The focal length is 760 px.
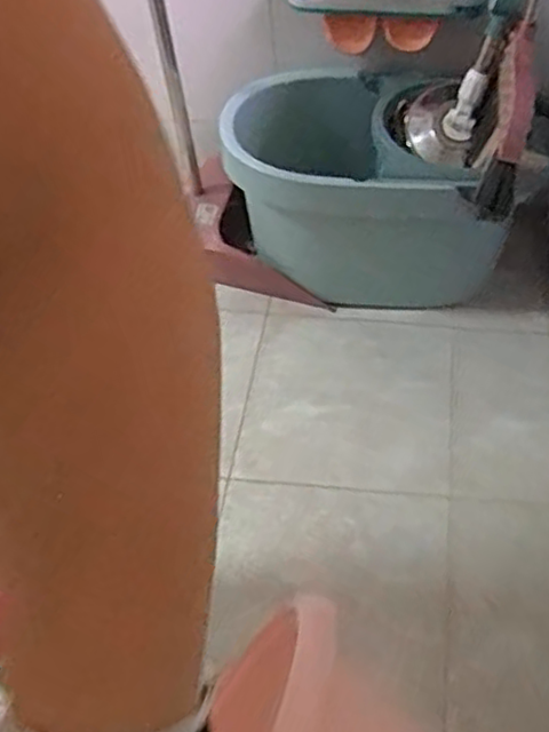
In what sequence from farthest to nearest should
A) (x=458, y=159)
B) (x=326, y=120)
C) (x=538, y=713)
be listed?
(x=326, y=120)
(x=458, y=159)
(x=538, y=713)

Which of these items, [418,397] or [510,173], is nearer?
[510,173]

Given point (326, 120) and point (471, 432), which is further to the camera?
point (326, 120)

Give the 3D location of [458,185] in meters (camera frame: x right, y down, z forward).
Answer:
(0.250, -0.243, 0.996)

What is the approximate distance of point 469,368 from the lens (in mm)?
1123

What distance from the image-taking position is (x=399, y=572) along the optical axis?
3.208ft

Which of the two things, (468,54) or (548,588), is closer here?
(548,588)

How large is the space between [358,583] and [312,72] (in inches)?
29.69

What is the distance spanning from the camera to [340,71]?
1.165 metres

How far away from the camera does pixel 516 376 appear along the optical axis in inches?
43.50

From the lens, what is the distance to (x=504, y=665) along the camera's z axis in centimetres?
89.5

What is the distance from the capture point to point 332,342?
121.0 centimetres

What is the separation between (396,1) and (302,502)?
698 mm

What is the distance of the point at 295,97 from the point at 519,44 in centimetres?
41.1

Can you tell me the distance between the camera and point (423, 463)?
104.6 centimetres

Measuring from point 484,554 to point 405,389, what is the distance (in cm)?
27.6

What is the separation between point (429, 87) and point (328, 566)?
69.7 centimetres

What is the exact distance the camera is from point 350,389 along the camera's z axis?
1.147 metres

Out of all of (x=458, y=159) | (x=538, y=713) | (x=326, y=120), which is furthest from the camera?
(x=326, y=120)

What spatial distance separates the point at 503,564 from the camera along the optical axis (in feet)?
3.133

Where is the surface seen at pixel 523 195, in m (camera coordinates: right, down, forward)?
(0.351, -0.240, 1.026)

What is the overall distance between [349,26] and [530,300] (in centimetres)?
52.0

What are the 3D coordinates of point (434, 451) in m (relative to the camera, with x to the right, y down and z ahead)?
(0.228, 0.119, 1.059)
